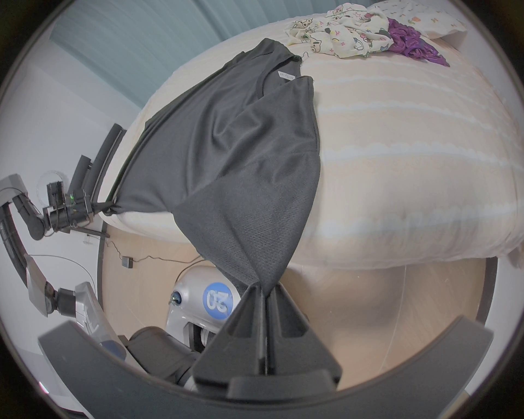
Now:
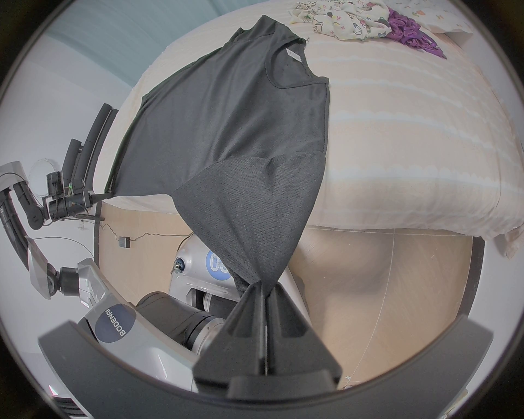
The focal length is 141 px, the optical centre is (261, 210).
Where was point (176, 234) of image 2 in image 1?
[177, 260]
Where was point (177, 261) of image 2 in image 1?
[174, 294]
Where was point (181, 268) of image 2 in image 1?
[178, 302]
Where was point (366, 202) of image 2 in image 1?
[375, 255]
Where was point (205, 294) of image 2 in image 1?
[202, 329]
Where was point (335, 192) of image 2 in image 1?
[339, 248]
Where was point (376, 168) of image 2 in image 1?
[388, 217]
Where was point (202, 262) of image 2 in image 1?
[199, 298]
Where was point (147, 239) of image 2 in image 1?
[150, 262]
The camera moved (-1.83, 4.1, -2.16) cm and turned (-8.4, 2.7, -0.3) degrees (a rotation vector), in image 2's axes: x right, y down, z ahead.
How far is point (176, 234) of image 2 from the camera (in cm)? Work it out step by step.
Match in image 1: (177, 260)
Lens distortion: too large to triangulate
Depth ≈ 75.4 cm
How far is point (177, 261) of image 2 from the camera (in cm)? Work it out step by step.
Match in image 1: (174, 294)
Lens distortion: too large to triangulate
Depth ≈ 39.3 cm
